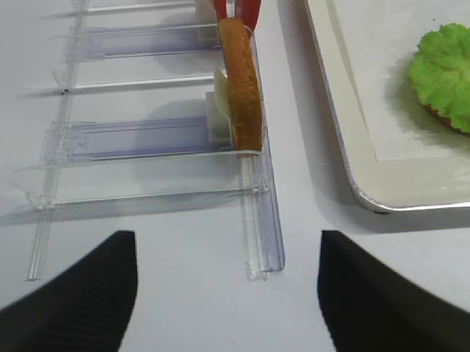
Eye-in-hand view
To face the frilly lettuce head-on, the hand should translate eighteen centimetres to the right and three centimetres up.
